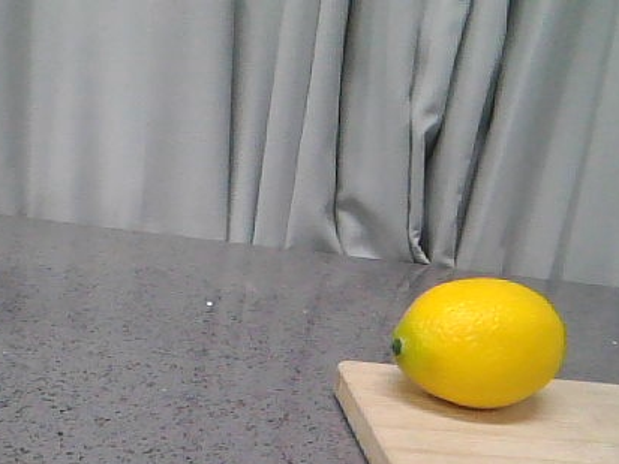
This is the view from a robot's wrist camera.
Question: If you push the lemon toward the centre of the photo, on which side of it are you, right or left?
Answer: right

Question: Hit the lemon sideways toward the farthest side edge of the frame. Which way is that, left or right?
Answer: left

